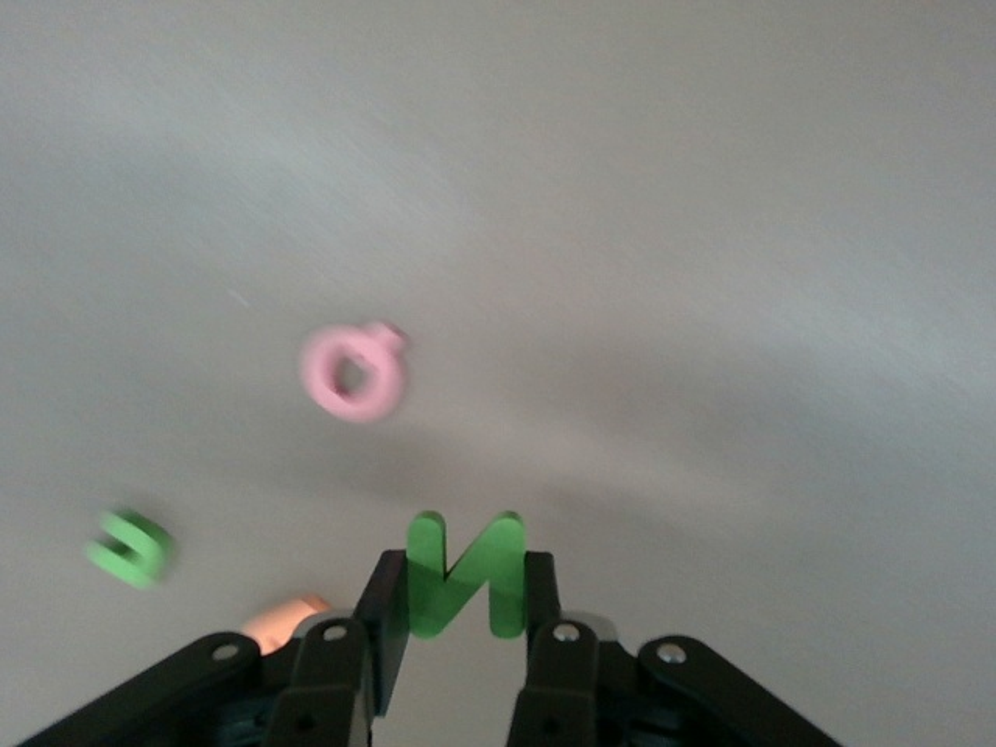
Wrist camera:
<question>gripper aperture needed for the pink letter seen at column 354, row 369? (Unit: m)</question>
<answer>Something like 0.038 meters.</answer>
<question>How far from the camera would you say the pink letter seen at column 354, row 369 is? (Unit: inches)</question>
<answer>It's 9.0 inches away.</answer>
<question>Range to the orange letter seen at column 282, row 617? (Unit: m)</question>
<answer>About 0.238 meters from the camera.</answer>
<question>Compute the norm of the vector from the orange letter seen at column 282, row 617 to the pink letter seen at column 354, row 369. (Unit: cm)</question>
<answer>Looks like 10.3 centimeters.</answer>
